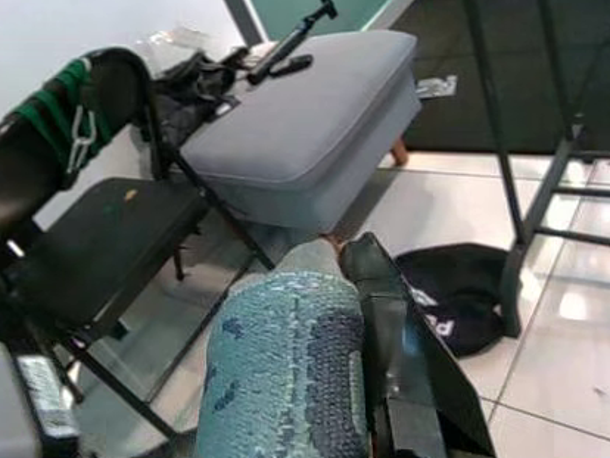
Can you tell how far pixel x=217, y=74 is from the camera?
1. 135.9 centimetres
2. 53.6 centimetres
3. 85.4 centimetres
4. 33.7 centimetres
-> 1
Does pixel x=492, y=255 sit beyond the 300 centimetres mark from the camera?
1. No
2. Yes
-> 1
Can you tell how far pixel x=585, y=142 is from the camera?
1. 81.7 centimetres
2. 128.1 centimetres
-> 2
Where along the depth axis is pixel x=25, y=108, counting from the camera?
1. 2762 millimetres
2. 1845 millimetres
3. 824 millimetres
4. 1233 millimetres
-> 3
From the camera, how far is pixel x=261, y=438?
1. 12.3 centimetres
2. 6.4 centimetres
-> 2
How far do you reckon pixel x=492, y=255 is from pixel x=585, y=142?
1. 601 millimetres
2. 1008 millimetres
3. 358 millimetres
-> 3
